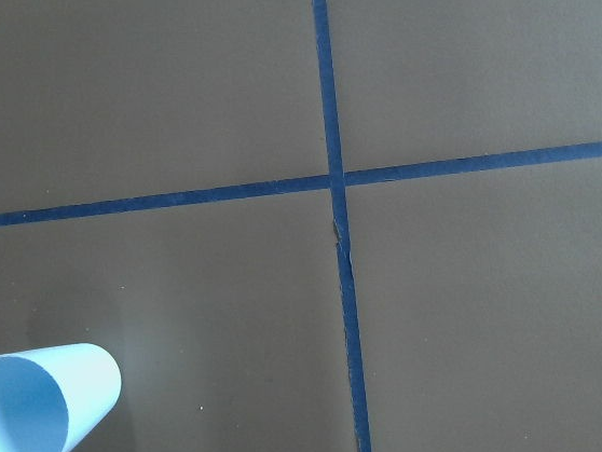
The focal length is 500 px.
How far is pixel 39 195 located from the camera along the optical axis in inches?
15.30

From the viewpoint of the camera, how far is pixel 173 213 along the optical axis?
374mm

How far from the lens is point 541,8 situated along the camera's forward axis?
0.342m

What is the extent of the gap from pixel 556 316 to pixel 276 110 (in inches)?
9.51

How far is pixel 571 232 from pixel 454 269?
81 mm

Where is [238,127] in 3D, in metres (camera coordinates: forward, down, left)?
(0.369, -0.073, 0.046)

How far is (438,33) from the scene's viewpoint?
1.152 feet

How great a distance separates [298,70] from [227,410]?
0.254 meters

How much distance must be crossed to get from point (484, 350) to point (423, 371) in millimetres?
44

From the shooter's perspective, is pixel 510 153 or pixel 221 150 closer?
pixel 510 153

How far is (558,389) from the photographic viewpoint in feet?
1.108

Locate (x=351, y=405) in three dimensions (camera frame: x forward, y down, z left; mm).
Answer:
(355, 127, -36)

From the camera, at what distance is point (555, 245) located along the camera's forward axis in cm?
33.9

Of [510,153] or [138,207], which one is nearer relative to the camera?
[510,153]

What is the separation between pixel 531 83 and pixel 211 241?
0.824 feet

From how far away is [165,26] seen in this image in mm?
377

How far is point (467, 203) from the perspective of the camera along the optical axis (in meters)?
0.347

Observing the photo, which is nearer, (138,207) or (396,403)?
(396,403)

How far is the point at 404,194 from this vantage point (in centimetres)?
35.3

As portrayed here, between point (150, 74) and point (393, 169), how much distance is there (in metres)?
0.196

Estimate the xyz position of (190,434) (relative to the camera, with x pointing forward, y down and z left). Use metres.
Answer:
(0.370, 0.154, 0.082)
